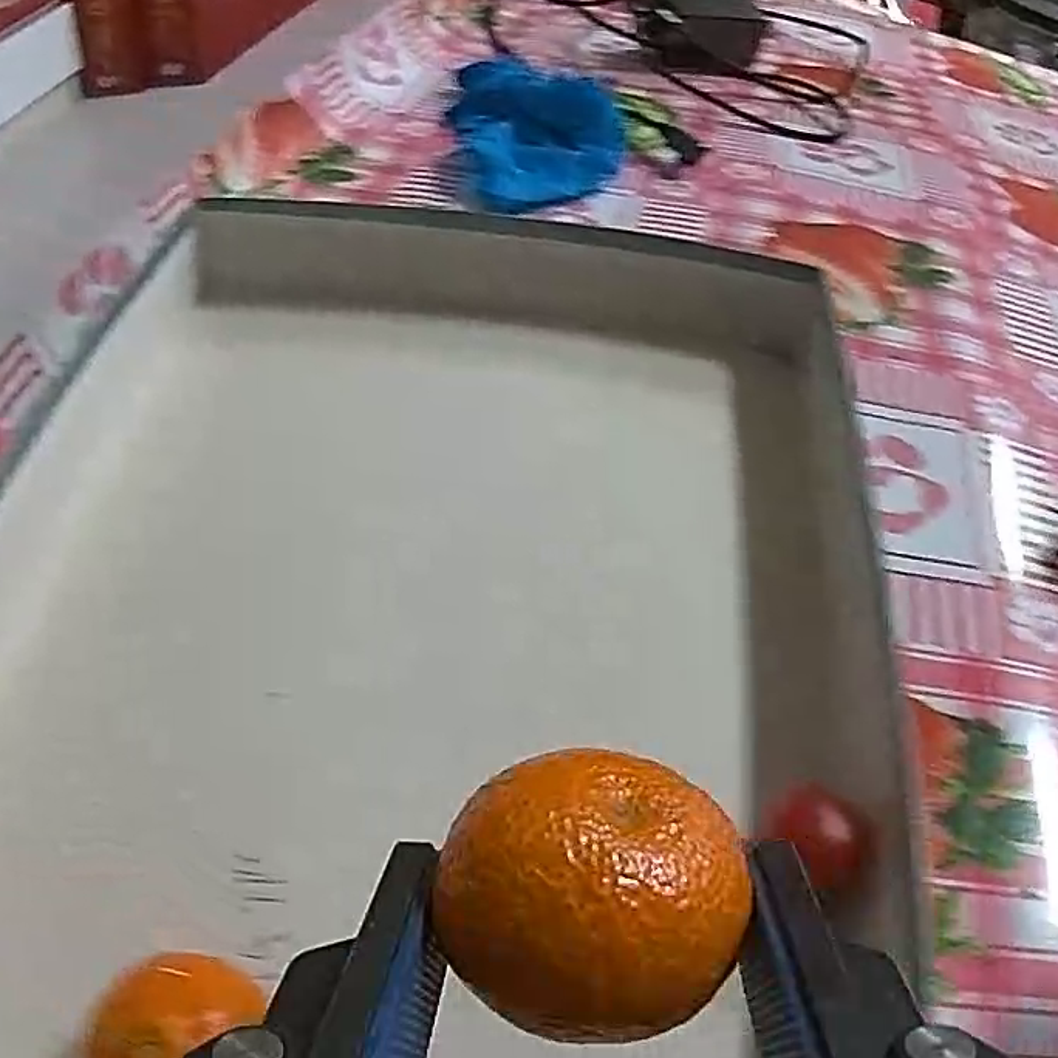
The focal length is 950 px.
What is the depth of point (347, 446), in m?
0.257
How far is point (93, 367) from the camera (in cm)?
22.7
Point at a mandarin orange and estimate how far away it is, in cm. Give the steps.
Pixel: (594, 894)
Edges: (443, 845), (740, 948)
Size in pixels = sqrt((740 - 443)^2 + (948 - 845)^2) = 314 px
True size: about 3.5 cm
Depth = focal length * true size / size in pixels = 950 * 3.5 / 314 = 10.6 cm
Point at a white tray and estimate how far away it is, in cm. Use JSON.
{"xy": [774, 444], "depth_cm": 27.2}
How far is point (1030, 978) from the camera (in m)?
0.181
